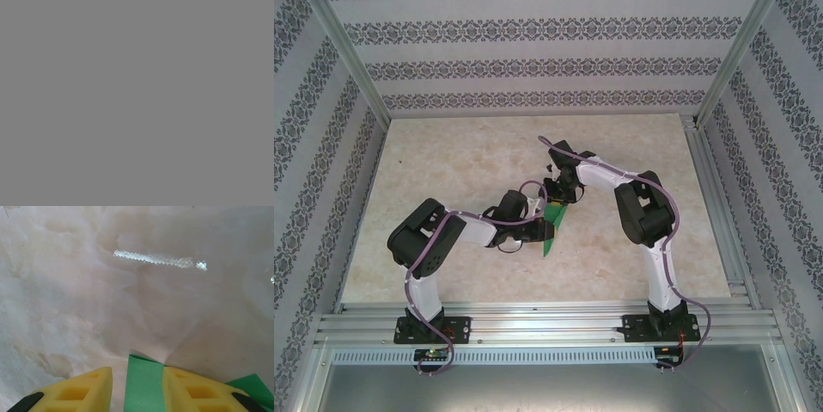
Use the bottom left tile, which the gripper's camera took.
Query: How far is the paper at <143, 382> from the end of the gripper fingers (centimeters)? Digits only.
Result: 1.0
